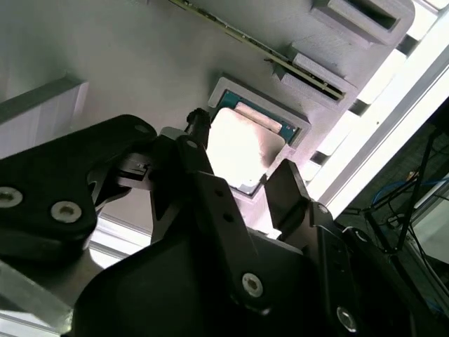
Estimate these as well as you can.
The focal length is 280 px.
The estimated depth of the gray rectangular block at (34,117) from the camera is 12.7 centimetres.
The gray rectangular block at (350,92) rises 2.9 centimetres from the table.
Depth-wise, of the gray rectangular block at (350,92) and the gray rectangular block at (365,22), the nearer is the gray rectangular block at (365,22).
